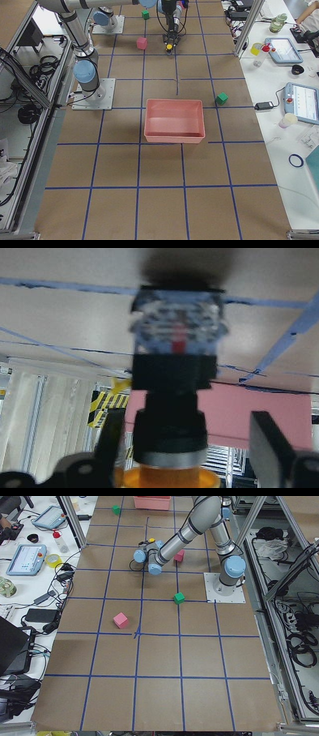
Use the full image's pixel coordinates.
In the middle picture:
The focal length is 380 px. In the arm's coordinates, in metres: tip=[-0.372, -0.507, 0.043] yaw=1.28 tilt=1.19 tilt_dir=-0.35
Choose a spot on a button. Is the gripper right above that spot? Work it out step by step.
Button: at (174, 383)
Spot straight below the gripper: (203, 298)
Error right in the image: about -0.008 m
Error up in the image: about 0.016 m (measured parallel to the ground, though from here the point appears below the landing spot)
Image right, in the arm's axes = (cos(yaw), sin(yaw)) = (cos(1.28), sin(1.28)) = (0.287, 0.958)
Image up, in the arm's axes = (-sin(yaw), cos(yaw)) = (-0.958, 0.287)
Move = error right * image right + error up * image up = -0.008 * (0.287, 0.958) + 0.016 * (-0.958, 0.287) = (-0.018, -0.003) m
New position = tip + move = (-0.372, -0.507) + (-0.018, -0.003) = (-0.390, -0.510) m
Distance to move = sqrt((-0.018)^2 + (-0.003)^2) = 0.018 m
Lined up (within 0.02 m)? 0.018 < 0.02, so yes
